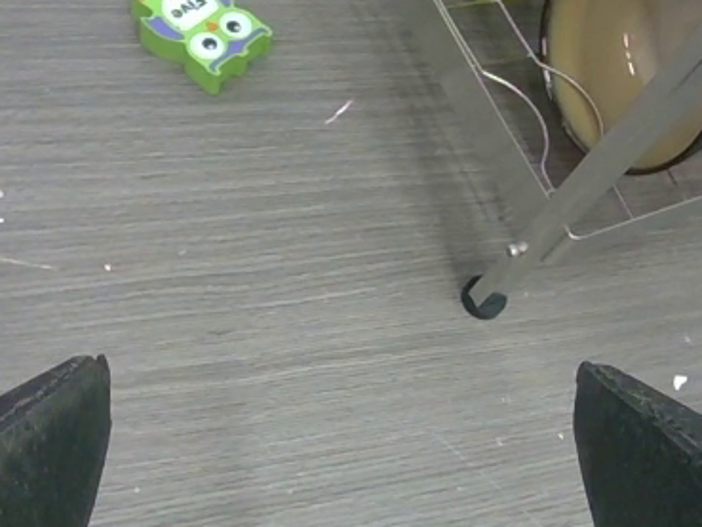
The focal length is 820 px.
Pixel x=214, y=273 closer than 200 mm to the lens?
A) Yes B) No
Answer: B)
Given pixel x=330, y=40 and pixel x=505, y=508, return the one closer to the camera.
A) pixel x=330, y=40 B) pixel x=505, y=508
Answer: B)
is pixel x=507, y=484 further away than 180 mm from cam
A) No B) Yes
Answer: B)
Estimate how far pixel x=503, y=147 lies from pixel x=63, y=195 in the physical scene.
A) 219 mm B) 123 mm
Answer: A)
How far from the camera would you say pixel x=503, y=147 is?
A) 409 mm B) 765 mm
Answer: A)
